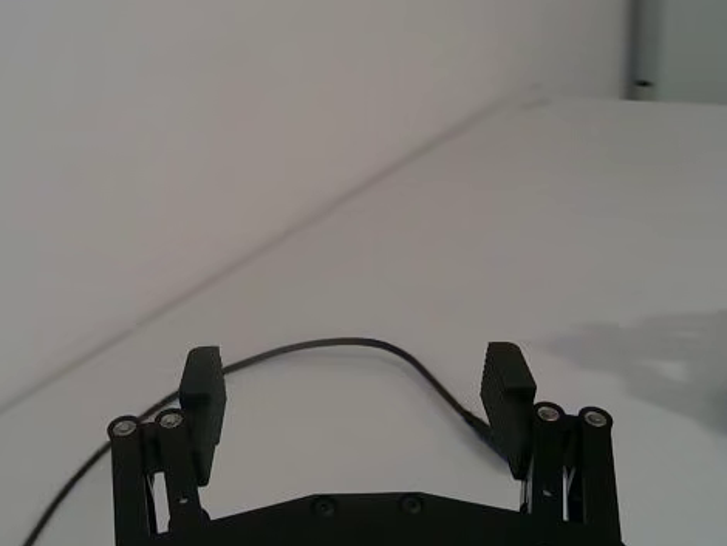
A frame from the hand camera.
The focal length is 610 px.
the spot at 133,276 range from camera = 49.4 cm.
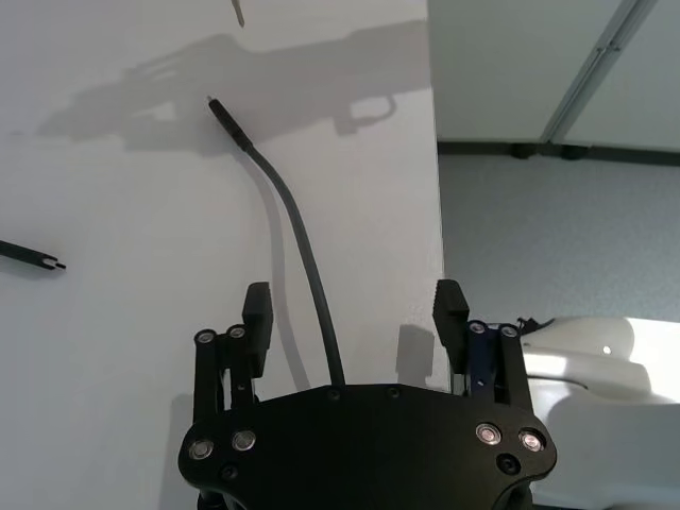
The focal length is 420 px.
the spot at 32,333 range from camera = 19.2 cm.
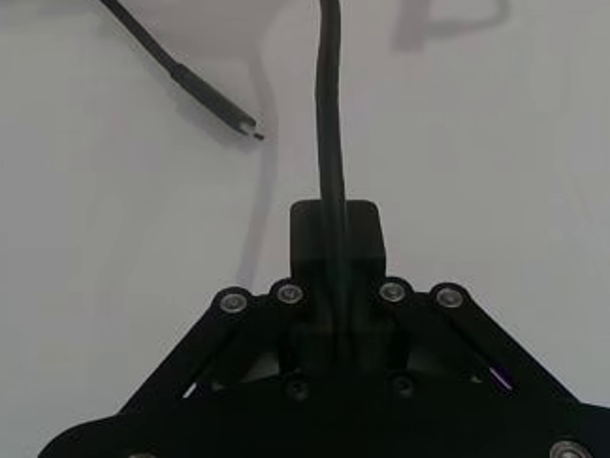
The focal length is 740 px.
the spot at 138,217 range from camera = 26.3 cm.
